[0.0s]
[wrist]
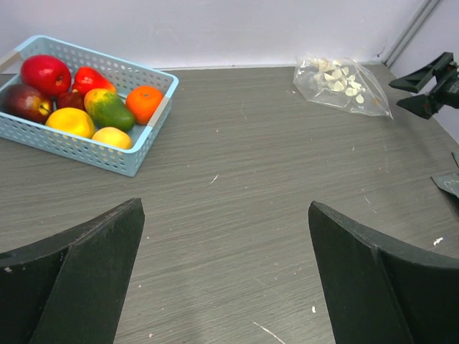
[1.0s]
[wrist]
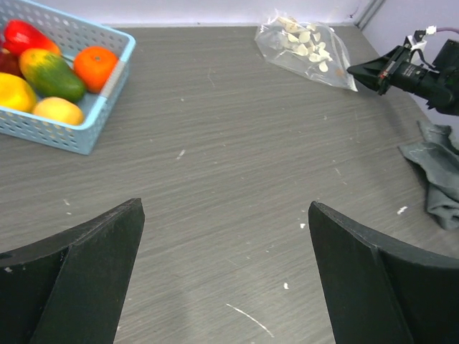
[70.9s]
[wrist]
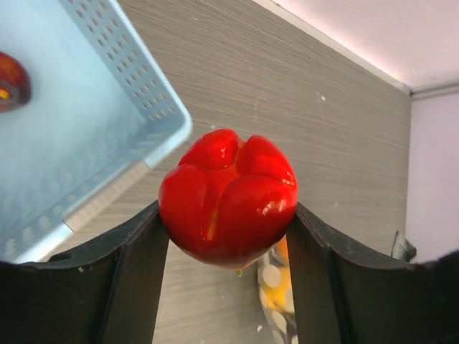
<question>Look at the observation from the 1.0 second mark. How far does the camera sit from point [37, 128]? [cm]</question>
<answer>Depth: 37.8 cm.</answer>
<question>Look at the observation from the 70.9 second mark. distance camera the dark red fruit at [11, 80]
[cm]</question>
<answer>22.6 cm from the camera.</answer>
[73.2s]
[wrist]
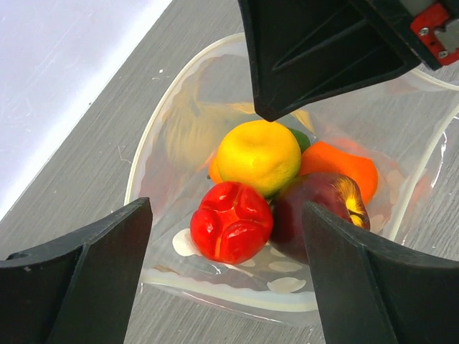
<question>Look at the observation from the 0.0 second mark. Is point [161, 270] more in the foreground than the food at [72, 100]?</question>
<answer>yes</answer>
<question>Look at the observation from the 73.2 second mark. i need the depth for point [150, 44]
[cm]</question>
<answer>About 54.5 cm.</answer>
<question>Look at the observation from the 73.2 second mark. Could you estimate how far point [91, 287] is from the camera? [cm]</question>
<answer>Roughly 8.5 cm from the viewpoint.</answer>
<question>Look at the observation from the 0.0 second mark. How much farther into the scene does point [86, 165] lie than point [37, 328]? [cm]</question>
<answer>Depth difference is 42.0 cm.</answer>
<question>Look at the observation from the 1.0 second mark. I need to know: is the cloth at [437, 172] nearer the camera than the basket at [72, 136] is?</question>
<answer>no</answer>
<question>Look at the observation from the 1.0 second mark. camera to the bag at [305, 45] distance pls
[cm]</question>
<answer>That's 69.4 cm.</answer>
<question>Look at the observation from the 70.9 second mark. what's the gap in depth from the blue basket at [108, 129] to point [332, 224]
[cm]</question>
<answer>Estimated 24.5 cm.</answer>
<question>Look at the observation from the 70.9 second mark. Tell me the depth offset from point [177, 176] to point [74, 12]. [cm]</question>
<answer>By about 15.4 cm.</answer>
